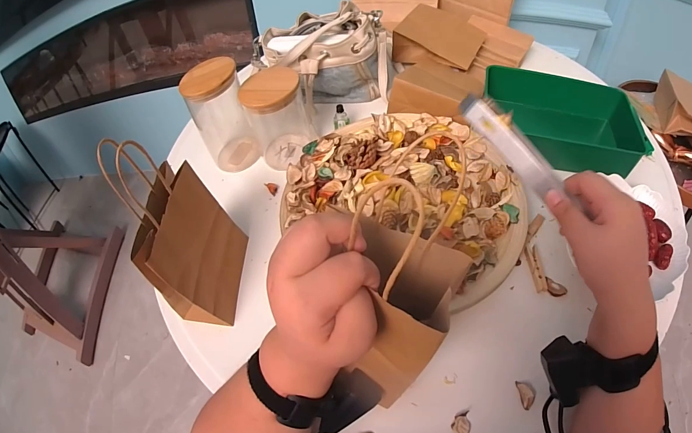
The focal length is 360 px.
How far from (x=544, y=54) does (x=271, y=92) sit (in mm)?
571

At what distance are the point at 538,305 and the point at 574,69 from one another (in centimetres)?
52.6

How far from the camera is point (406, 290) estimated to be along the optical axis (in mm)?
290

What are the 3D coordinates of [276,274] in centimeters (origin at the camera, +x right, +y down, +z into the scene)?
(-4.1, 3.4, 20.7)

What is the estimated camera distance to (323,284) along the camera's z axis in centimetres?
19.8

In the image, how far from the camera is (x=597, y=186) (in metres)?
0.226

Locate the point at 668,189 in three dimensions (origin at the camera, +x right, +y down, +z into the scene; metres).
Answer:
(0.493, -0.030, 0.389)

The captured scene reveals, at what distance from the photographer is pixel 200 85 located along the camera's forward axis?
422 millimetres

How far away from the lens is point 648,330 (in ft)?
0.644

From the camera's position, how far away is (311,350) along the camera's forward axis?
7.96 inches

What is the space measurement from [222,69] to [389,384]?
0.412m

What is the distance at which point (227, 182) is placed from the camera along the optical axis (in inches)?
20.75

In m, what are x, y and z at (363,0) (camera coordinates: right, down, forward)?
(0.014, -0.489, 0.722)

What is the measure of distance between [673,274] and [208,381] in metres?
0.564

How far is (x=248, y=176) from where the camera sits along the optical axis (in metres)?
0.523

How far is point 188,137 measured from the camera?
0.607 m
